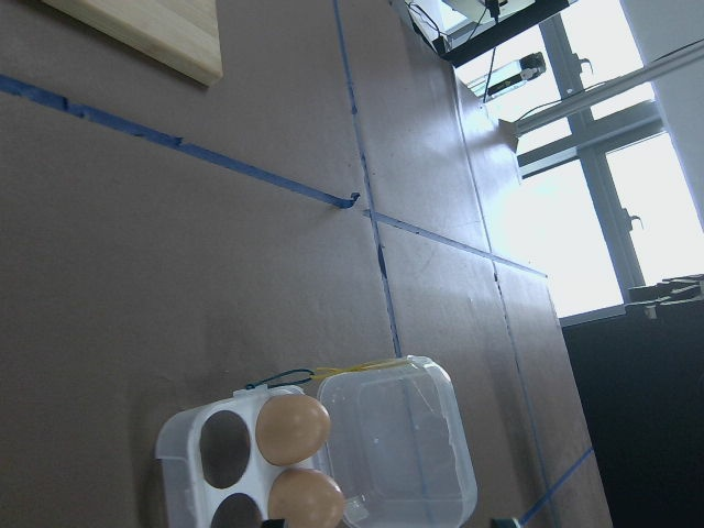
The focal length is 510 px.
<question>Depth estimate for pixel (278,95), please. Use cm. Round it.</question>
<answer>50</answer>
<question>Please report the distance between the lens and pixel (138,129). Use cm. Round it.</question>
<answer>34</answer>
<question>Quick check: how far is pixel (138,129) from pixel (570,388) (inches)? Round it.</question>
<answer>43</answer>
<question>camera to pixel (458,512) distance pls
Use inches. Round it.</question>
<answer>12</answer>
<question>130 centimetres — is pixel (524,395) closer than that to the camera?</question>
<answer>yes</answer>
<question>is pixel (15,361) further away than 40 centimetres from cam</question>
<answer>no</answer>
